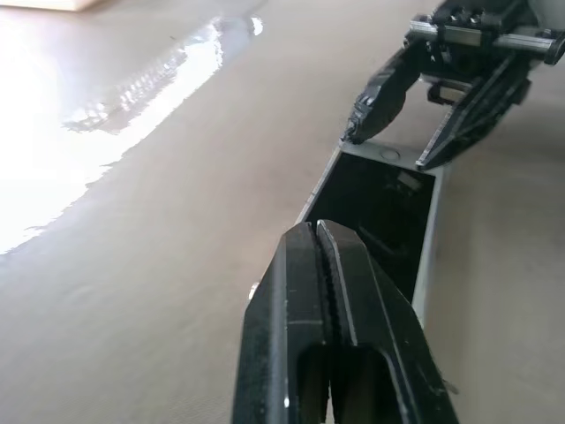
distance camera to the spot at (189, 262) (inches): 5.4
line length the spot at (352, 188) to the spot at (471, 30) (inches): 3.9
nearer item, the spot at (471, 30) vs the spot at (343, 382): spot at (343, 382)
